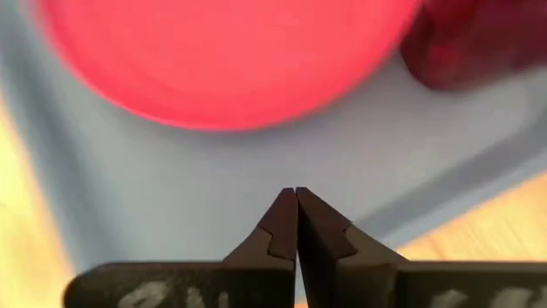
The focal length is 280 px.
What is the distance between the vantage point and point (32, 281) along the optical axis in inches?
7.47

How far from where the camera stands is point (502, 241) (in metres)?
0.174

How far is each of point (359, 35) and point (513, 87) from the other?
0.363ft

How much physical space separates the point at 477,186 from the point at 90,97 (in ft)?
0.862

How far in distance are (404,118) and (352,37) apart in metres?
0.063

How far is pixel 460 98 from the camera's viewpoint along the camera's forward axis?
18.1 centimetres

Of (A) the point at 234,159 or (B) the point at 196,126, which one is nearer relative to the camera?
(B) the point at 196,126

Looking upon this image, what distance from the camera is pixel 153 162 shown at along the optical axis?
188 mm

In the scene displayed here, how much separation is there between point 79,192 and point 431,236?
23.2 cm

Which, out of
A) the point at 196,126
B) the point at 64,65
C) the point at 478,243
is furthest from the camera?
the point at 64,65

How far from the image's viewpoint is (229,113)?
0.159 meters

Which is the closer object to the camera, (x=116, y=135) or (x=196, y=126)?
(x=196, y=126)

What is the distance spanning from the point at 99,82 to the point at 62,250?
118 millimetres

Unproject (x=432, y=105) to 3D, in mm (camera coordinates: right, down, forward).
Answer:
(102, -31, 181)

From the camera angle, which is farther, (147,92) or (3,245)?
(3,245)

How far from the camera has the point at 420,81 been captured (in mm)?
182

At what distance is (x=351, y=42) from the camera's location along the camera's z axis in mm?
157

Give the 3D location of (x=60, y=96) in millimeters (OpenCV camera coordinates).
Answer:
(-149, -40, 195)

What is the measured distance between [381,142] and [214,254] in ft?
0.427

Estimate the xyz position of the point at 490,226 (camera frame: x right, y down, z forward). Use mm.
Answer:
(135, 45, 175)

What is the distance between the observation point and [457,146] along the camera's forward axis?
7.04 inches

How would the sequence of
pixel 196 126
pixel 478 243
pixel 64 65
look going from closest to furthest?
pixel 196 126 < pixel 478 243 < pixel 64 65

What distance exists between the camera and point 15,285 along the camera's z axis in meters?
0.190
